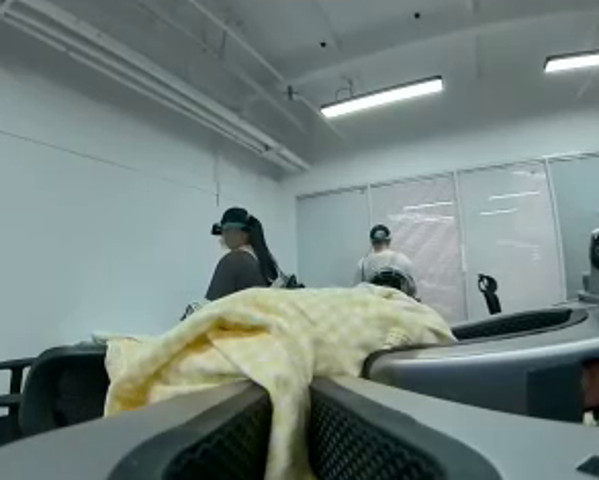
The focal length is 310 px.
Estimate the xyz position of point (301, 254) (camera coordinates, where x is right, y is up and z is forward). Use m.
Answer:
(0.029, -0.197, 4.198)

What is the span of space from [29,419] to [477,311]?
3715 mm

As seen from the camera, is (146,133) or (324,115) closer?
(146,133)

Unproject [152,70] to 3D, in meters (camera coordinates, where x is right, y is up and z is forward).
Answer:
(-1.069, 1.241, 1.937)

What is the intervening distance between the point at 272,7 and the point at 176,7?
2.947 ft

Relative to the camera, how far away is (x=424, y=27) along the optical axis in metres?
2.57

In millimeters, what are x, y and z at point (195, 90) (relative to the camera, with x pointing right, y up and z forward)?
(-852, 1230, 2299)

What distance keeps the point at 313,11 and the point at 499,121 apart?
2446mm

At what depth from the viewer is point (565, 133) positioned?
2798 millimetres

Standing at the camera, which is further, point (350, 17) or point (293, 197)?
point (293, 197)

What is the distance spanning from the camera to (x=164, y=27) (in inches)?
95.03

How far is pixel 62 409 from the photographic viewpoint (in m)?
0.33

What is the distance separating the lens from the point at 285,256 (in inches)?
162.47

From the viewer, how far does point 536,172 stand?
116.19 inches

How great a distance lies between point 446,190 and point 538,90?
1.71 meters

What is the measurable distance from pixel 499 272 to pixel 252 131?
10.047 feet

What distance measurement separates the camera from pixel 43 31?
4.275 ft

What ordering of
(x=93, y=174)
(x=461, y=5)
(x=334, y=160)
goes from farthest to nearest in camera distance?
(x=334, y=160), (x=461, y=5), (x=93, y=174)

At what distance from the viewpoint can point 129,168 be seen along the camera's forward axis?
7.639 feet

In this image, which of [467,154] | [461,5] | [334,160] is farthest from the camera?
[334,160]

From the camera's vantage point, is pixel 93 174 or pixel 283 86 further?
pixel 283 86

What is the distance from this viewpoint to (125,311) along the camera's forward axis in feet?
7.23

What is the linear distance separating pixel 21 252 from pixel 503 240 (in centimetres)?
429.2
